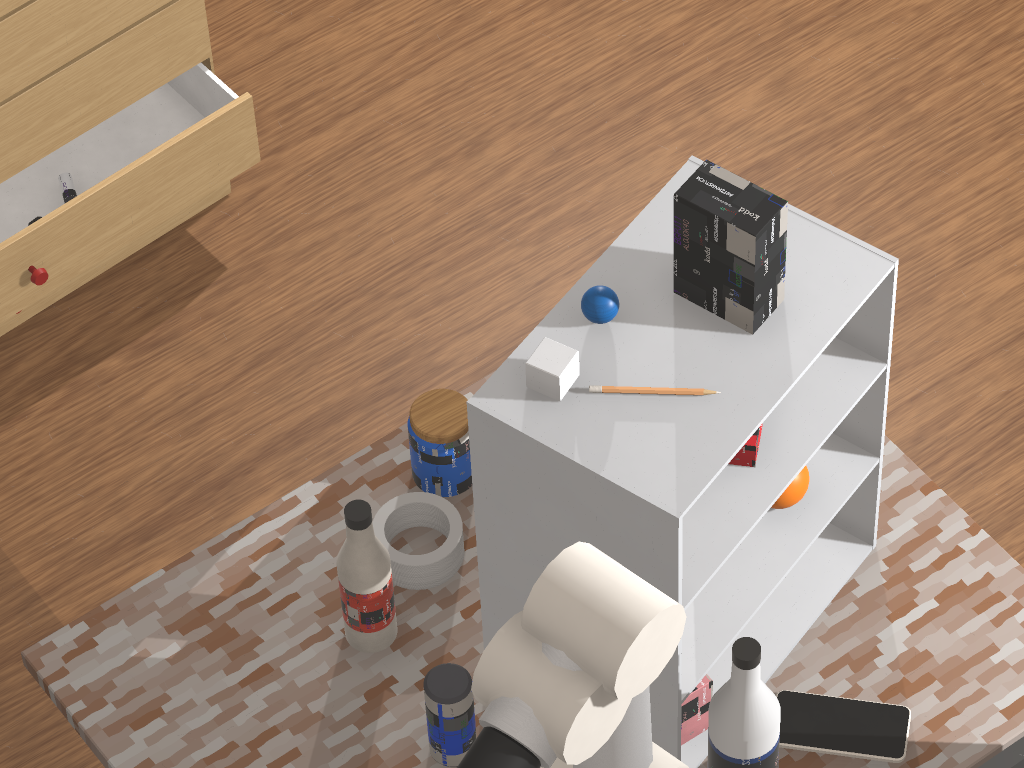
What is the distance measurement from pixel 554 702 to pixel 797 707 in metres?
0.592

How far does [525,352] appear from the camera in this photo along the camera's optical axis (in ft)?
11.982

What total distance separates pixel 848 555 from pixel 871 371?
1.098 ft

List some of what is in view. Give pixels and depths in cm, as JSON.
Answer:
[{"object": "can", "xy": [449, 713], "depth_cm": 385.3}]

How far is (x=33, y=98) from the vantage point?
5.194 meters

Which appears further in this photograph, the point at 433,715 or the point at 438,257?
the point at 438,257

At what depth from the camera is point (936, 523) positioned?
412.8 centimetres

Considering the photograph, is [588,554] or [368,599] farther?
[368,599]

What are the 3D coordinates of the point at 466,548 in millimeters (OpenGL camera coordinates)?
(-53, -191, -4128)

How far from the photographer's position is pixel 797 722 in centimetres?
395.3

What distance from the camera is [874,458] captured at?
13.030 feet

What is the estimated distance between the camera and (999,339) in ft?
17.790

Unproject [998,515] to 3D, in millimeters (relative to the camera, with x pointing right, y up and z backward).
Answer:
(714, -193, -5215)

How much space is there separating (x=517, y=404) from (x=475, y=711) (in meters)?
0.514

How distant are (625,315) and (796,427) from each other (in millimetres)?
247

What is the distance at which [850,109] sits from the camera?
18.801 ft

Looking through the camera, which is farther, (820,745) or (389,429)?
(389,429)

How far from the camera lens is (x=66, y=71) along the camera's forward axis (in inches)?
204.98
